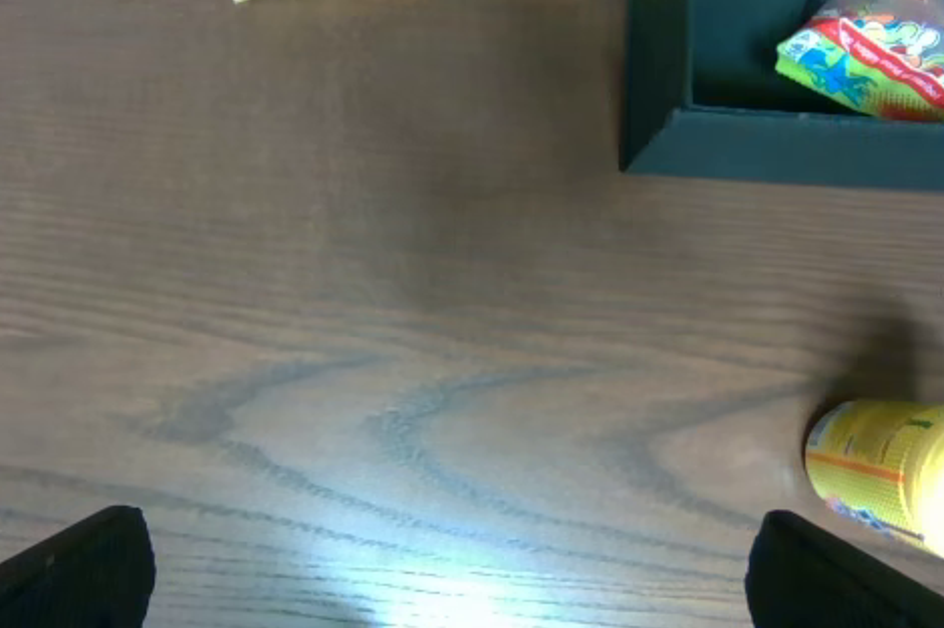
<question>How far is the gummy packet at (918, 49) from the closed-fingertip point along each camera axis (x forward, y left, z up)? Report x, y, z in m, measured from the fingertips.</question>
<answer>[0.173, -0.198, 0.144]</answer>
